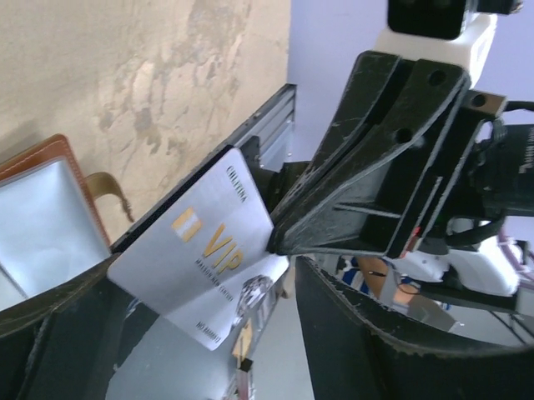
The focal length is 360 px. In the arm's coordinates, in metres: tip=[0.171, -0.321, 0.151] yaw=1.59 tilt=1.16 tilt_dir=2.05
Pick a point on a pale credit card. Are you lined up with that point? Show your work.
Pale credit card: at (198, 268)
Where the gripper would land if lowered vertically: (212, 261)
Gap right in the picture ≈ -0.019 m
Gap up in the picture ≈ 0.008 m
Picture right, in the arm's axes = (cos(yaw), sin(yaw)) = (cos(1.59), sin(1.59)) = (-0.019, 1.000)
Picture up, in the arm's axes = (-sin(yaw), cos(yaw)) = (-1.000, -0.019)
Move = gap right × picture right + gap up × picture up = -0.019 × (-0.019, 1.000) + 0.008 × (-1.000, -0.019) = (-0.008, -0.019) m
New position = tip + move = (0.171, -0.321) + (-0.008, -0.019) = (0.163, -0.340) m
Length of the move = √((-0.008)² + (-0.019)²) = 0.021 m
Lined up (within 0.02 m)? 0.021 ≥ 0.02, so no
